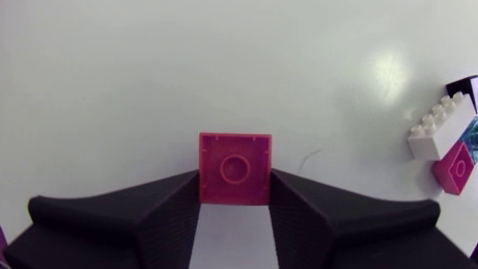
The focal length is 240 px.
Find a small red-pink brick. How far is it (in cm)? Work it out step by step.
Location: (235, 160)
Edge pixels: (199, 168), (269, 170)
Size in the image = √((269 - 199)² + (170 - 168)²) = 70 px
Physical size ≈ 3.0 cm
Distance = focal length · physical size / size in the image = 240 · 3.0 / 70 = 10.3 cm
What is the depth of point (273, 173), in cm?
9.5
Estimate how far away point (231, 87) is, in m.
0.15
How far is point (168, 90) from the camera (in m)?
0.16
